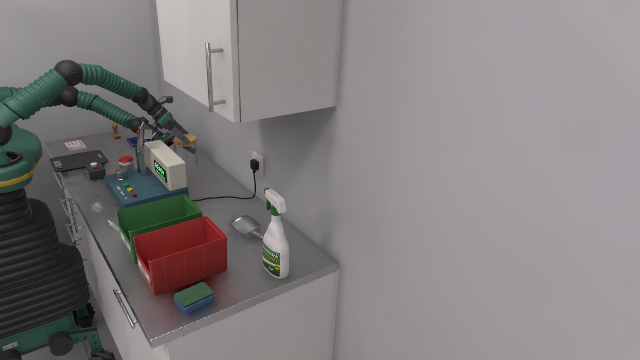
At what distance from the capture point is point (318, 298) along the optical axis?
1.518 meters

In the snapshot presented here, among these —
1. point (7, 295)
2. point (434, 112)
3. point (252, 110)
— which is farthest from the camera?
point (7, 295)

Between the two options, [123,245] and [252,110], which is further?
[123,245]

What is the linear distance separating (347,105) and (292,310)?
665 millimetres

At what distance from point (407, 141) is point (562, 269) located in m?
0.449

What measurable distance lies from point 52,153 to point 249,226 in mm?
1181

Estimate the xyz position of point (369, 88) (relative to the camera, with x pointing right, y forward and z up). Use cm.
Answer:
(13.1, 121.5, 24.2)

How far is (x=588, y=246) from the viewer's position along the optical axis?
841 millimetres

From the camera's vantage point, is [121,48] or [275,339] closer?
[275,339]

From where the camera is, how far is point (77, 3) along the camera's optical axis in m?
2.188

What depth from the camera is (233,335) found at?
134.4 cm

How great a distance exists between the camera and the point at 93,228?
5.329 ft

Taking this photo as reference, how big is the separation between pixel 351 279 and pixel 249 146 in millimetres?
706

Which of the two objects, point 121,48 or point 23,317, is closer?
point 23,317

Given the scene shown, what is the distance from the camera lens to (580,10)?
0.763 m

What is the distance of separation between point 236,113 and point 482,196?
2.025 feet

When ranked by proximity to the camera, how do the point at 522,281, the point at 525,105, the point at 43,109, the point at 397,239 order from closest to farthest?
the point at 525,105
the point at 522,281
the point at 397,239
the point at 43,109

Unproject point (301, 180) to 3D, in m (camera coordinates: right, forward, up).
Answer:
(-0.064, 1.597, -0.002)

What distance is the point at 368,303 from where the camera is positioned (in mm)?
1441

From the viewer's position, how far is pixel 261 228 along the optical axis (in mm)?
1676

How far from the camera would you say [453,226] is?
1.090 m

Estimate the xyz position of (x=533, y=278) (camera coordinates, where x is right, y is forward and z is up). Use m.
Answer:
(0.440, 0.948, -0.203)

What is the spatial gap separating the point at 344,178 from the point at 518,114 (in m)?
0.602
